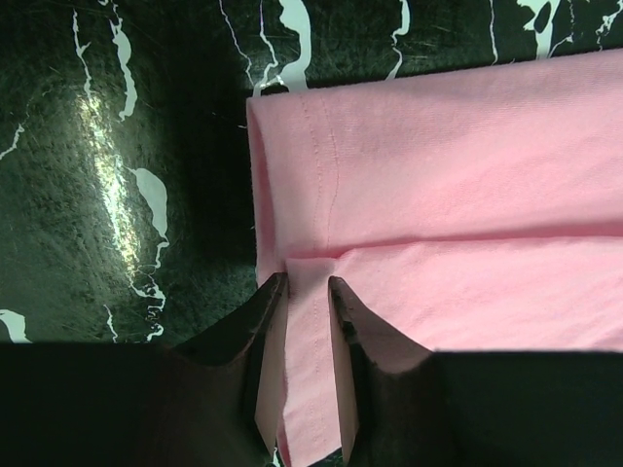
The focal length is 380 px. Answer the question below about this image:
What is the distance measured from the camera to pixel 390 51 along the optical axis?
0.131 metres

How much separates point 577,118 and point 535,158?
0.022 metres

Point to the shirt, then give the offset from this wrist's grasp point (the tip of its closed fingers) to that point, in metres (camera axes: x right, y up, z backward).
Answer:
(467, 195), offset (0.070, 0.038, -0.017)

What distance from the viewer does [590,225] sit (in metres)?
0.201

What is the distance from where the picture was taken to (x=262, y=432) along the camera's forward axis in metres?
0.083

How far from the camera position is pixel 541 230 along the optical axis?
19.1cm

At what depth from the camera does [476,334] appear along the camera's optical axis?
8.62 inches

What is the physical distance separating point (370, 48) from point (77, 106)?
0.095 metres

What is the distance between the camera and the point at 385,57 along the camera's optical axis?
132mm

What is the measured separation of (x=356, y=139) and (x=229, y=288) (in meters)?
0.079

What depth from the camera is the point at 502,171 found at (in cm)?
16.5

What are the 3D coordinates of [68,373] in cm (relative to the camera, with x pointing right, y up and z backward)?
(-2.1, -1.1, -3.2)

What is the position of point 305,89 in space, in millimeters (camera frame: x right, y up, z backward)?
(-3, 50, -129)

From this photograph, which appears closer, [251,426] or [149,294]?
[251,426]

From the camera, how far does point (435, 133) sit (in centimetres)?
13.6

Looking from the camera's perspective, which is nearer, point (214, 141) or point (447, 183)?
point (214, 141)

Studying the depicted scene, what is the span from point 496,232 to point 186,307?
5.78 inches

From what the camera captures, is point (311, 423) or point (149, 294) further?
point (311, 423)
